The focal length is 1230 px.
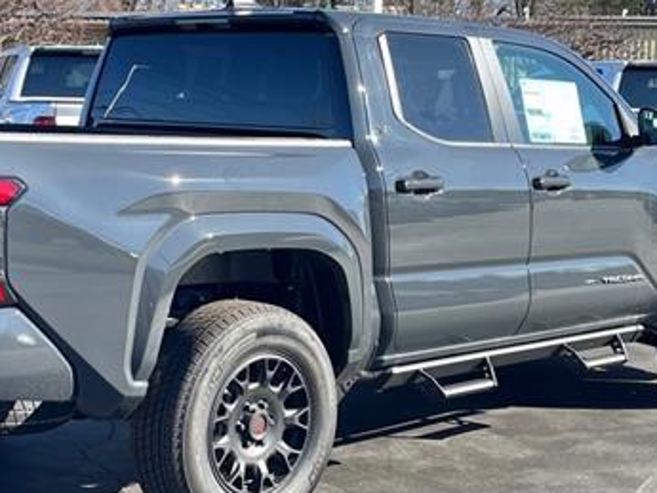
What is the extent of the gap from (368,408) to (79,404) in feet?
9.42

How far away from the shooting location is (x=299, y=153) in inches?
186

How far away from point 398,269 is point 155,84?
61.5 inches

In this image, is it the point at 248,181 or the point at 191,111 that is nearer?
the point at 248,181

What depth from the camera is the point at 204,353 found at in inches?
172

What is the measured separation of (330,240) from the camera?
475 cm

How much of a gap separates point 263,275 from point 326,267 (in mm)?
257

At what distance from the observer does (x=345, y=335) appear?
501 centimetres

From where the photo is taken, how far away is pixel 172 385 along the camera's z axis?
4337 millimetres

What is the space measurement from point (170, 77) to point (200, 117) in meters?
0.32

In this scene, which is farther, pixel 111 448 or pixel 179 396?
pixel 111 448

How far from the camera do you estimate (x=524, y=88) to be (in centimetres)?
589

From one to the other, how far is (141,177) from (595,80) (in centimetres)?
296

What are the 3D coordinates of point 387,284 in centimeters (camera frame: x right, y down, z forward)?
(24, 16, 505)

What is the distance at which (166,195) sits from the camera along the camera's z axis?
4.22 meters

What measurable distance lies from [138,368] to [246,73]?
172 centimetres

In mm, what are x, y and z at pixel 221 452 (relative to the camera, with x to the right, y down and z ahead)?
(-398, 768, 4584)

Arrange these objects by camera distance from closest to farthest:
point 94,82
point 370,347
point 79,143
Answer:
point 79,143, point 370,347, point 94,82

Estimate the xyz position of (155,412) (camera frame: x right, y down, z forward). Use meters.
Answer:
(-0.61, 0.59, 4.33)

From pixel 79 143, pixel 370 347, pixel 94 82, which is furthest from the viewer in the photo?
pixel 94 82

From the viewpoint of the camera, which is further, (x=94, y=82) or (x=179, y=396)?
(x=94, y=82)

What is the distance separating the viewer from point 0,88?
1435 cm

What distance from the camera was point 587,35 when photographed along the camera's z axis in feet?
107
